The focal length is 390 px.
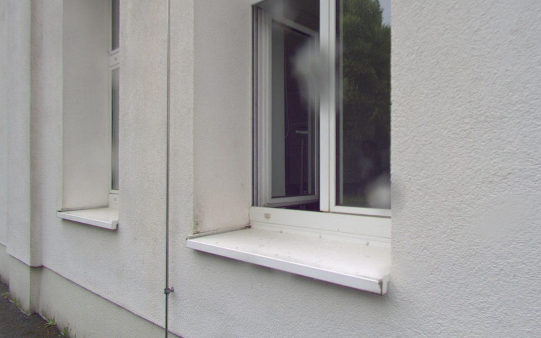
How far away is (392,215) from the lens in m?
4.34

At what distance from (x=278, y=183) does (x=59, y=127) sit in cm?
226

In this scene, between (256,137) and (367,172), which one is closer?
(367,172)

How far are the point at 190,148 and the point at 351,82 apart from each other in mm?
957

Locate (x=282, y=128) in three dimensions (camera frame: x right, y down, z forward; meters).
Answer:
(0.08, -0.25, 2.44)

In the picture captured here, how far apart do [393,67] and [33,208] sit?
3753 millimetres

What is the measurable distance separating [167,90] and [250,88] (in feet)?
1.59

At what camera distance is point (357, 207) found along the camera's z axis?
3.80m

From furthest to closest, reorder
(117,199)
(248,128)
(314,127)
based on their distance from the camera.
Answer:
(117,199) > (314,127) > (248,128)

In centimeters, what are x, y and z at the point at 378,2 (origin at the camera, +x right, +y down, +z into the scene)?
(35, -52, 123)

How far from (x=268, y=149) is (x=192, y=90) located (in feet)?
1.85

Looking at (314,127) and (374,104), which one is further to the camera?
(314,127)

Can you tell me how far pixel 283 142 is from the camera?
2.47 m

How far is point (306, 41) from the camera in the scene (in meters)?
1.80

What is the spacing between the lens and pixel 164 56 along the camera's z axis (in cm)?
195

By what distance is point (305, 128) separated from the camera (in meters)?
2.73

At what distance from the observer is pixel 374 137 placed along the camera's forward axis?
176 centimetres

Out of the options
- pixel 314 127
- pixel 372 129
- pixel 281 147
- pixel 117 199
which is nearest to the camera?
pixel 372 129

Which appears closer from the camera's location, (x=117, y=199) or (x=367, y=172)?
(x=367, y=172)

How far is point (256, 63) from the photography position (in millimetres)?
2321

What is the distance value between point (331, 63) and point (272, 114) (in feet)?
1.92

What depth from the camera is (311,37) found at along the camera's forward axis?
1743mm

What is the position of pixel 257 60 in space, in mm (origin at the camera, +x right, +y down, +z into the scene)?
(-73, -640, 2339)
